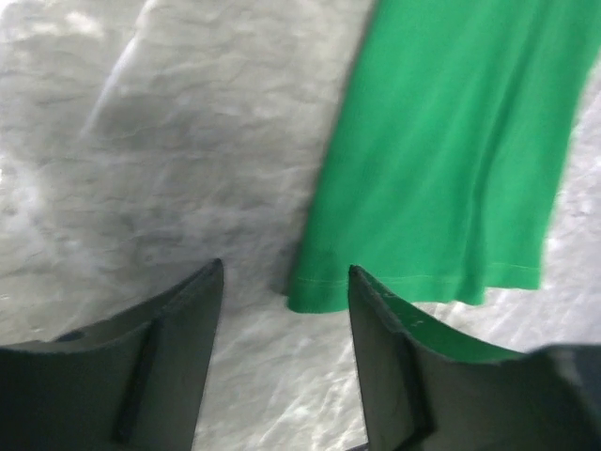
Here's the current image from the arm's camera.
What's the camera depth reading for pixel column 40, row 194 in millimeters? -> 111
what depth is pixel column 312, row 268 at
I need it in millimeters. -> 173
I'd like the distance from the camera to pixel column 203, row 213. I need it in millimeters. -> 140
How far is pixel column 100, row 273 from me, looking through this camera in millimeters? -> 129
Next, the distance between pixel column 100, row 273 and pixel column 312, row 268. I need it in millimeters. -> 88
